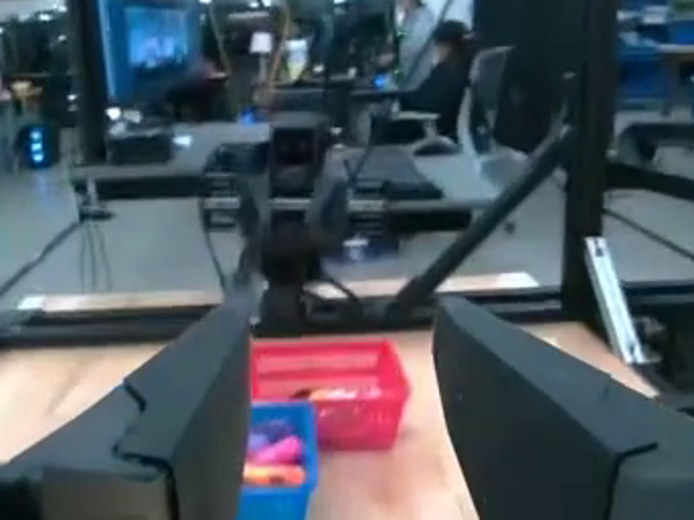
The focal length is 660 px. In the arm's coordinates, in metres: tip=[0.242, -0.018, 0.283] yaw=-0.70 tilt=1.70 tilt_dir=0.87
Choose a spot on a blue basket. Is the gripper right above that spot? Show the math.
Blue basket: pixel (272, 506)
Where the gripper would land: below the picture
Gap right in the picture ~ -0.027 m
Gap up in the picture ~ 0.279 m
Picture right, in the arm's axes = (cos(yaw), sin(yaw)) = (cos(-0.70), sin(-0.70)) = (0.765, -0.644)
Picture up, in the arm's axes = (-sin(yaw), cos(yaw)) = (0.644, 0.765)
Move = gap right * picture right + gap up * picture up = -0.027 * (0.765, -0.644) + 0.279 * (0.644, 0.765) = (0.159, 0.231) m
Goal = tip + move = (0.242, -0.018) + (0.159, 0.231) = (0.401, 0.213) m
Length of the move = sqrt(0.159**2 + 0.231**2) = 0.280 m
Lined up (within 0.02 m)? 0.280 >= 0.02, so no
